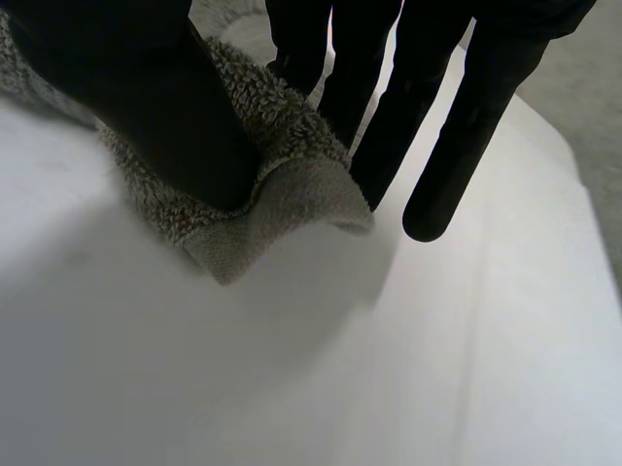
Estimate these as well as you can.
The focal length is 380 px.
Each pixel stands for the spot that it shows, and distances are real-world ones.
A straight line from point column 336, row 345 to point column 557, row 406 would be 120mm long.
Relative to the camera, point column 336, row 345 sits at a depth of 136mm.
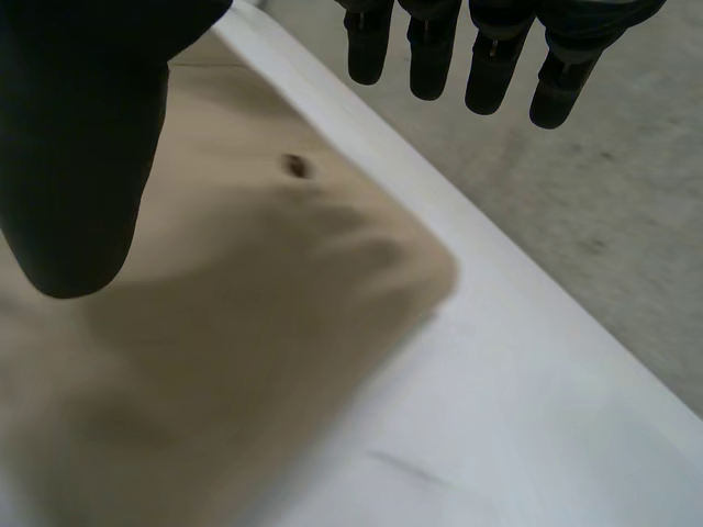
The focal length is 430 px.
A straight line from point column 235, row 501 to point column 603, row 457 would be 292mm long.
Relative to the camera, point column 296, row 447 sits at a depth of 182mm.
